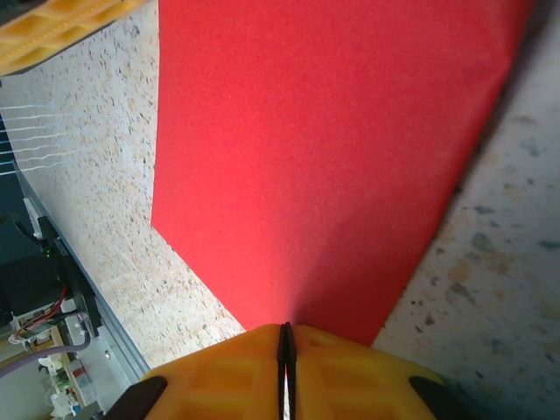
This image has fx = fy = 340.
From the camera, how far is pixel [38, 398], in m? Return JSON.
=> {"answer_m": 2.182}
is pixel [241, 64] closer than 0.03 meters to the camera
Return JSON.
=> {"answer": false}
I'd like the distance from the camera to pixel [167, 225]. Measure in m. Return JSON.
=> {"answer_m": 0.141}
Compute the depth of pixel [275, 209] in camera coordinates. Measure in m. Return JSON.
=> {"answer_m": 0.085}
Does pixel [27, 21] lie farther from the camera than pixel [129, 264]? Return JSON.
=> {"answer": false}
Tell me how far into the scene pixel [323, 169] sits, measured from the camera. Measure in m. Return JSON.
=> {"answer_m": 0.069}
Could you work out the distance between pixel [241, 64] and pixel [129, 264], in m? Return JSON.
=> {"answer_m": 0.166}
